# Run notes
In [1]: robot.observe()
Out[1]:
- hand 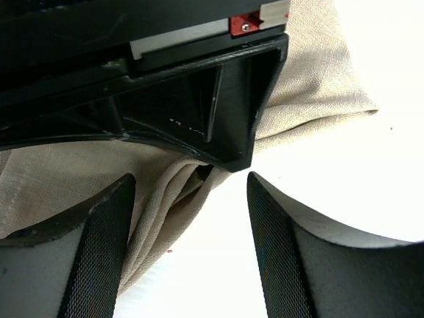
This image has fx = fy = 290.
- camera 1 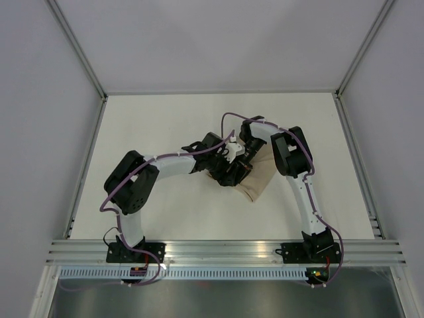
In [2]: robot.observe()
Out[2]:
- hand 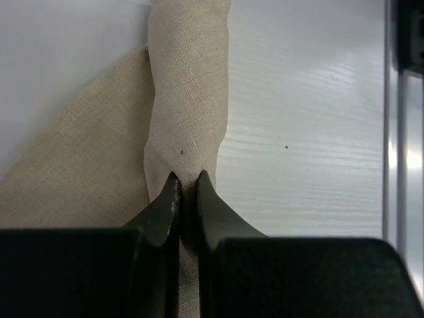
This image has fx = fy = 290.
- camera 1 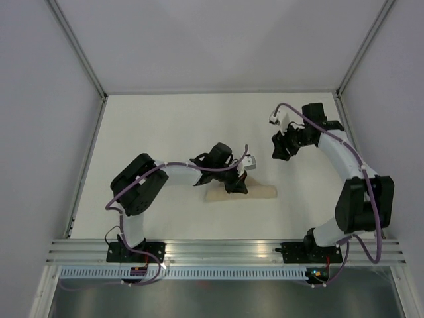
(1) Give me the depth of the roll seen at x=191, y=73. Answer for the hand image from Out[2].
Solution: 14.6cm from the camera.
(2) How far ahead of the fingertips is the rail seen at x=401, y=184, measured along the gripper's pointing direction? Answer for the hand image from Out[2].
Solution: 4.0cm in the pointing direction.
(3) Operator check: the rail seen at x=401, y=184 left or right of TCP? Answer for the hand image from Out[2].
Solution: Looks like right.
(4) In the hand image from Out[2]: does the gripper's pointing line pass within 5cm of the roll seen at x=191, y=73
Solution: Yes
